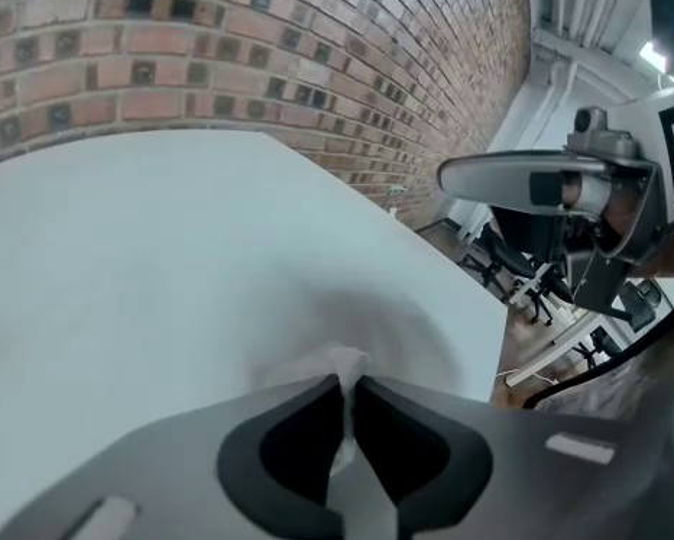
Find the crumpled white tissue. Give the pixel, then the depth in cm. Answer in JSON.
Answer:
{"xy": [334, 366], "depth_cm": 10.4}

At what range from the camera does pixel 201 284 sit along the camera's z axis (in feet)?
0.421

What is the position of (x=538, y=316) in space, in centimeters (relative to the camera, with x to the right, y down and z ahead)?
(217.9, 50.9, 181.3)

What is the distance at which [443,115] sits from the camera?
0.981 m

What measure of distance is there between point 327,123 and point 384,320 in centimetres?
64.7

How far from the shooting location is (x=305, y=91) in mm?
467

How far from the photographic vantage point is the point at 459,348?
0.158m

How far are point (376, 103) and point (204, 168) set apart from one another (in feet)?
2.233

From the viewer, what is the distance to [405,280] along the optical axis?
203 millimetres

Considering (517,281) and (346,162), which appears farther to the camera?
(517,281)

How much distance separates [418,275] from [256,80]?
52.0 cm

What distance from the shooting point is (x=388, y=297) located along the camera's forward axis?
177 mm

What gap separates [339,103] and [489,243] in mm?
1673

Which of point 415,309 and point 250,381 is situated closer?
point 250,381

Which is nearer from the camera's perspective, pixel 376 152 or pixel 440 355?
pixel 440 355

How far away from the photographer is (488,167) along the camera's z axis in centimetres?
10.5

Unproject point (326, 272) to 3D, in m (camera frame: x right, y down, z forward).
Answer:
(-0.009, 0.002, 0.175)

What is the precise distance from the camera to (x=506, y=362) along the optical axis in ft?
4.157
